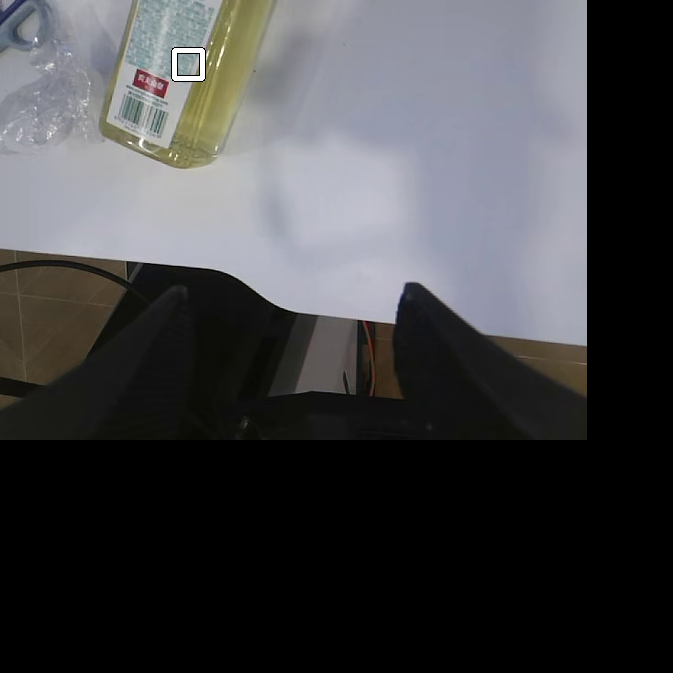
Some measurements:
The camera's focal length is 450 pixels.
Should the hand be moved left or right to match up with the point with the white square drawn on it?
Left

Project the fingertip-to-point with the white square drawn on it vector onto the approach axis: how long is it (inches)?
5.3 inches

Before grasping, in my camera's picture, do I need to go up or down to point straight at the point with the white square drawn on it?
Up

